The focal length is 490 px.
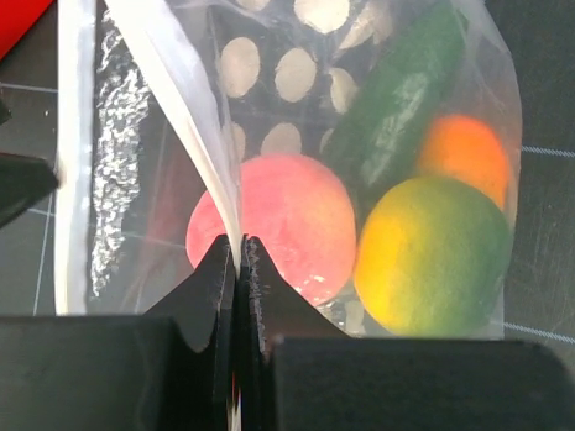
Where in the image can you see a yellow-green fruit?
(430,256)

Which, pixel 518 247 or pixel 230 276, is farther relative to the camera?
pixel 518 247

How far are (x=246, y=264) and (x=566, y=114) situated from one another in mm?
263

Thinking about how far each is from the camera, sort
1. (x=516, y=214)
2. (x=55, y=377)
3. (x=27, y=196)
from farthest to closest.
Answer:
(x=516, y=214) → (x=27, y=196) → (x=55, y=377)

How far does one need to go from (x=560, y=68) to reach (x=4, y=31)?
42.0 centimetres

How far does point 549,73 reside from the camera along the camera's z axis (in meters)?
0.298

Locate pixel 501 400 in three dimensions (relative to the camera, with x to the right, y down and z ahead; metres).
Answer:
(0.014, 0.012, 0.033)

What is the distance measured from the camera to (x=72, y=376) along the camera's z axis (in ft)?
0.101

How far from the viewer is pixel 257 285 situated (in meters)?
0.101

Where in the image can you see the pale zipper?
(146, 46)

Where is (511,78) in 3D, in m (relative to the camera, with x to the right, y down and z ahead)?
(0.137, -0.085, 0.304)

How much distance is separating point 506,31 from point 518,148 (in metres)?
0.073

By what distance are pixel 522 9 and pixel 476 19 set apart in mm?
26

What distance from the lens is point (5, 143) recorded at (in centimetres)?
42.1

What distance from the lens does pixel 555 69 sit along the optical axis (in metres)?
0.297

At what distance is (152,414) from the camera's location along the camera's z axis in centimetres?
3.3

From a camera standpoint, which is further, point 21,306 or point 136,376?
point 21,306

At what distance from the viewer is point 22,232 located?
41.9cm

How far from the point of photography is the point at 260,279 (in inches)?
4.12
